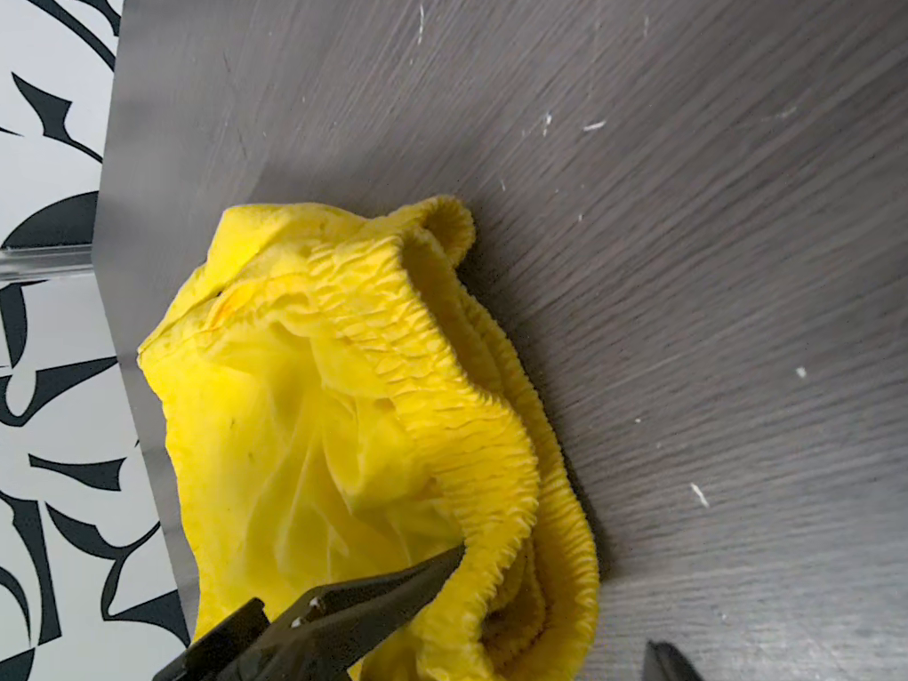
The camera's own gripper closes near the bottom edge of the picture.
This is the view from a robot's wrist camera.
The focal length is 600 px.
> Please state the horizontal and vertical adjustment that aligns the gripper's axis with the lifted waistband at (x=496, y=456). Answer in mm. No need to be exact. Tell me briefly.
It's 6 millimeters to the right and 29 millimeters down.
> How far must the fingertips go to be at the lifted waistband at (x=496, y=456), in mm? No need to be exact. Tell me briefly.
Distance is 92 millimeters.
